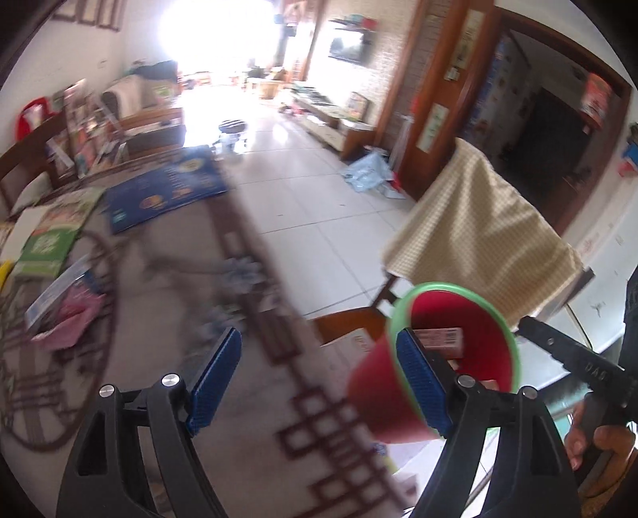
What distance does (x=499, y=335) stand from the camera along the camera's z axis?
321 millimetres

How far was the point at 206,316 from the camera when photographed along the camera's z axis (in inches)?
11.27

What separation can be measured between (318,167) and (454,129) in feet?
4.349

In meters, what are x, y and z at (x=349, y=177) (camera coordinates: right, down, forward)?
(0.274, -0.838, 2.145)

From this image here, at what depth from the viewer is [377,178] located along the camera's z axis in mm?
2058

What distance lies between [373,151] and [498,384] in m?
2.267

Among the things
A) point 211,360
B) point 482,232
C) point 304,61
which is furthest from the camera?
point 304,61

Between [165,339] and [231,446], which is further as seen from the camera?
[165,339]

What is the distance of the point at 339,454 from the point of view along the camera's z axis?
0.209m

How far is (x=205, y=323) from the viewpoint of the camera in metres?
0.281

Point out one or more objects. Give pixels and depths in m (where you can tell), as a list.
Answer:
- patterned tablecloth [160,319]: 0.265 m
- pink wrapper [68,315]
- blue book [168,195]: 0.405 m
- green booklet [52,239]

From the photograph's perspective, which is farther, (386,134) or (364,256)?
(386,134)

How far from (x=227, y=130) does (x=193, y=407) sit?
8.486 feet

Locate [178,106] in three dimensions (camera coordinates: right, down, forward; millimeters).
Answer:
(-1144, -1311, 1414)

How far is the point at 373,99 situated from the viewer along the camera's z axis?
2168mm

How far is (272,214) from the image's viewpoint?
161.0cm

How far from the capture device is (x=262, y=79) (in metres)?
3.359

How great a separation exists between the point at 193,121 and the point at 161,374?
345.4cm
